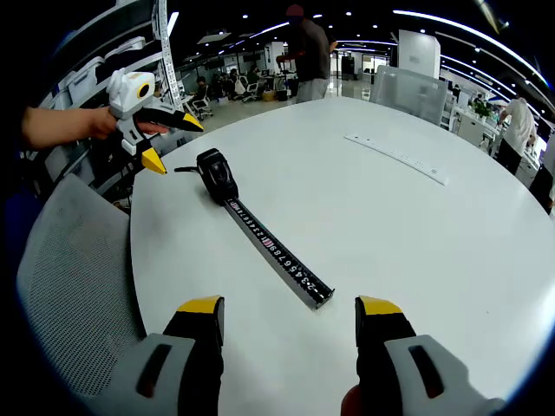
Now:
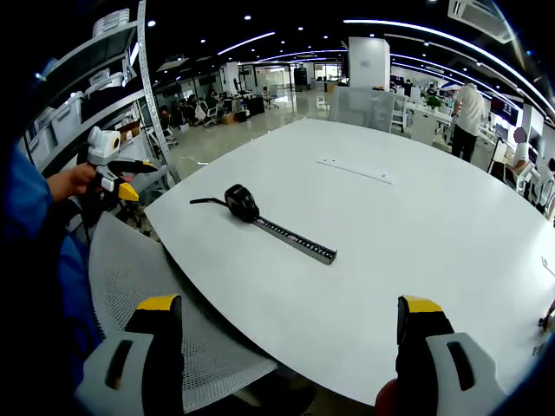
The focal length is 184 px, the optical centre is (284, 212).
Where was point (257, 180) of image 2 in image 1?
[259, 151]
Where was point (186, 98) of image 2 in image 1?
[228, 72]
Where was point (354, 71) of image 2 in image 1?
[402, 65]
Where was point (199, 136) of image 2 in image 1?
[237, 110]
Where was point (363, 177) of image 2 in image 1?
[406, 168]
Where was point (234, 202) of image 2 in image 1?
[201, 171]
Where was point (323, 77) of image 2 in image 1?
[371, 69]
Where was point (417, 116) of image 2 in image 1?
[464, 122]
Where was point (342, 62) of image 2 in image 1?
[391, 57]
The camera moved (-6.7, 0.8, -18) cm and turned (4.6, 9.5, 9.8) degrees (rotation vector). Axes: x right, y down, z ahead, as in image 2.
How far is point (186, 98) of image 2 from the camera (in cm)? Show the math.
In image 1: (228, 72)
Lens distortion: too large to triangulate
Depth by eye ≈ 487.6 cm
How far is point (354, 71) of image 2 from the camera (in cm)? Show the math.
In image 1: (402, 65)
Lens distortion: too large to triangulate
Depth by eye ≈ 379.1 cm
